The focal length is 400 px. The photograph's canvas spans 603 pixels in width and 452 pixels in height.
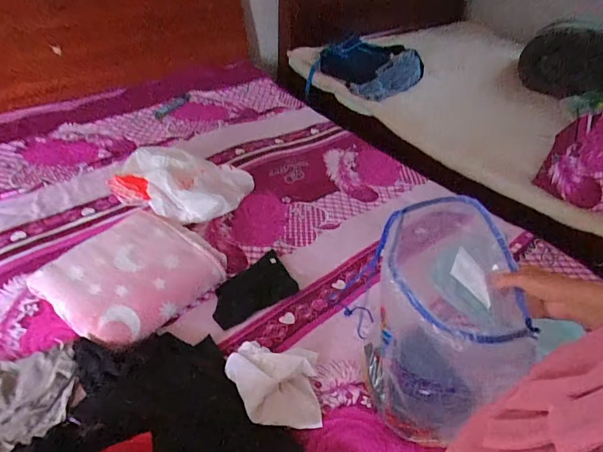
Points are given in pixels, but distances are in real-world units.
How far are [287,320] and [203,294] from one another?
0.234m

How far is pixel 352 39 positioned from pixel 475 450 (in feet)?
8.126

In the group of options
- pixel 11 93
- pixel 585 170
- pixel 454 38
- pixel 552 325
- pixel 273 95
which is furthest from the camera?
pixel 454 38

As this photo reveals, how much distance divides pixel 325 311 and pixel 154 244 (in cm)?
48.7

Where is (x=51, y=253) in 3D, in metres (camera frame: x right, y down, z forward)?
(-0.721, 0.078, 1.176)

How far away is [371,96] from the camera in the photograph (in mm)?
2140

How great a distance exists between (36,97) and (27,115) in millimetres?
116

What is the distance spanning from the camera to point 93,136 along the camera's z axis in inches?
64.60

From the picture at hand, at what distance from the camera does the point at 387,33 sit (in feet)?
8.364

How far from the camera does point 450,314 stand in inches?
41.87

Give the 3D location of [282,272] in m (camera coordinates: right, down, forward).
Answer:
(-0.054, 0.133, 1.157)

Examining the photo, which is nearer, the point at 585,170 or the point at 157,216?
the point at 157,216

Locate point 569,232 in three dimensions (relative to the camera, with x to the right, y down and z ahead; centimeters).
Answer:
(95.4, 2.3, 138.7)

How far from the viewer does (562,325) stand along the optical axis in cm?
55.4

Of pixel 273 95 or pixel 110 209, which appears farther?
pixel 273 95

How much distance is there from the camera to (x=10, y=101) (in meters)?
1.810

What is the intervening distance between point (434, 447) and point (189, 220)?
0.855m

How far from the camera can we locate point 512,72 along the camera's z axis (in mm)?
2487

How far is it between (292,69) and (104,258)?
180.7 centimetres

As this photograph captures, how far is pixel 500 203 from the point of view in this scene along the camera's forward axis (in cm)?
153.2

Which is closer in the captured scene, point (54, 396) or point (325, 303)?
point (54, 396)

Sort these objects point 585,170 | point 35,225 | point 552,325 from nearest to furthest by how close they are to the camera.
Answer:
1. point 552,325
2. point 35,225
3. point 585,170

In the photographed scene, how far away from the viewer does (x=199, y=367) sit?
0.928m
